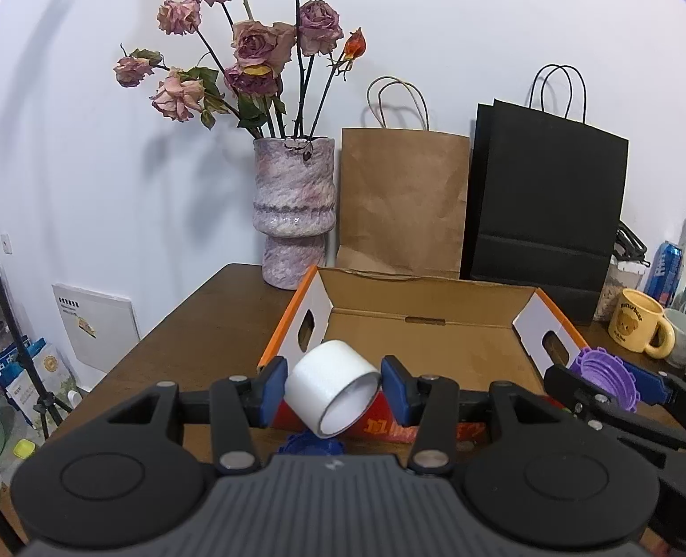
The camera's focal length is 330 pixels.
- deeper object, the spot at pixel [550, 360] vs the spot at pixel [348, 6]: spot at pixel [348, 6]
- the spot at pixel [349, 212] z distance from camera (centimeters): 53.7
- distance from the spot at pixel [429, 342] to the spot at pixel [348, 6] (centimeters): 56.6
- the spot at pixel [78, 338] or the spot at pixel [456, 201] in front: spot at pixel [456, 201]
- the spot at pixel [429, 342] depth value (centimeters): 41.8
